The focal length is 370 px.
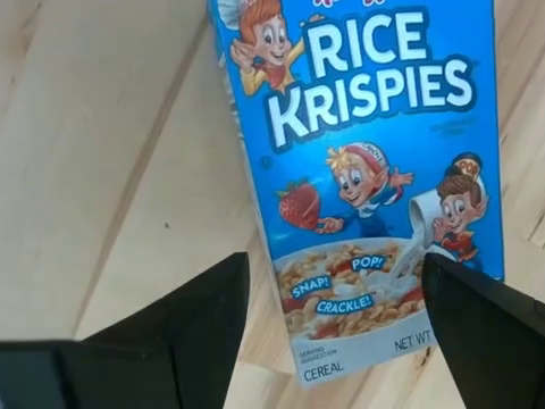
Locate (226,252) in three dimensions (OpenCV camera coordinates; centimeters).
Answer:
(-1.7, 1.9, 14.3)

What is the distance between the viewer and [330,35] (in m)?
0.090

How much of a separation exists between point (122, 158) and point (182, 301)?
0.242 ft

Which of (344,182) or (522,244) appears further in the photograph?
(522,244)

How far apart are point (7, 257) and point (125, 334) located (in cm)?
9.7

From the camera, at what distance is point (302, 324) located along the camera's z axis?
106 millimetres

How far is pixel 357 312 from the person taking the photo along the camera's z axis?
0.108m

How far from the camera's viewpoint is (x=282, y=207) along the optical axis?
9.8 cm

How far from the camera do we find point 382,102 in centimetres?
9.5

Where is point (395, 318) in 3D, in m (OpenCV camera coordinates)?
(0.038, 0.035, 0.110)

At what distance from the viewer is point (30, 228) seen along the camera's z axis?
0.430 ft

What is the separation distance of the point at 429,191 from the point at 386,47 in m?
0.041

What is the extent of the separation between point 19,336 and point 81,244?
0.136ft

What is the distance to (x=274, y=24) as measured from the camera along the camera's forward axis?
88 mm

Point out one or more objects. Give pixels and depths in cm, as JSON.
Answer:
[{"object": "blue cereal box", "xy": [372, 170], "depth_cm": 9.8}]

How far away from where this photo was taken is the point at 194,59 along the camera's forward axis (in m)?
0.126

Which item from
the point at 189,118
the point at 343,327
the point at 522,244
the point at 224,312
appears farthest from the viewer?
the point at 522,244

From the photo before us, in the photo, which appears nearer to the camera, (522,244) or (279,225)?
(279,225)
